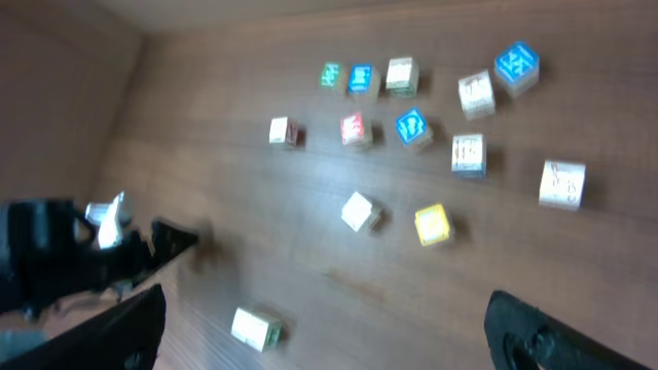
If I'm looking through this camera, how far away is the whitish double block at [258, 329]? ~0.427 m
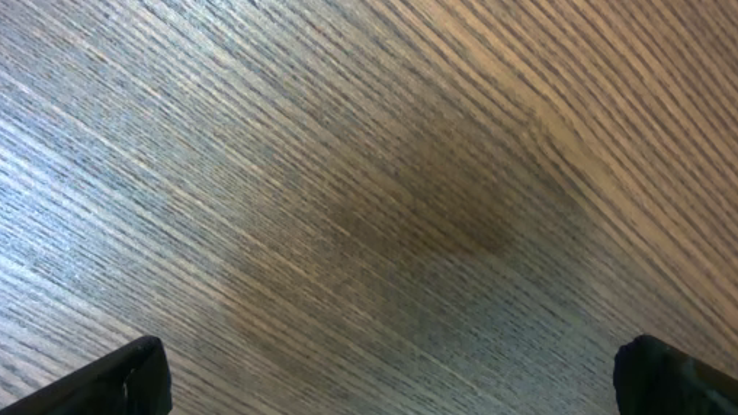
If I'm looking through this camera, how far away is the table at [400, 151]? ~0.112 m
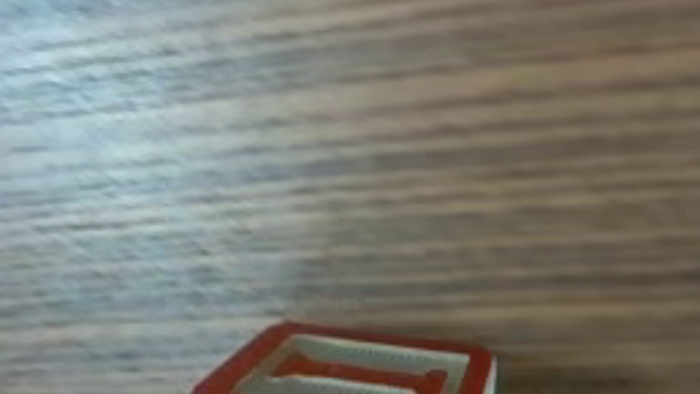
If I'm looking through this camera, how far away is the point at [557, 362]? ~0.112 m
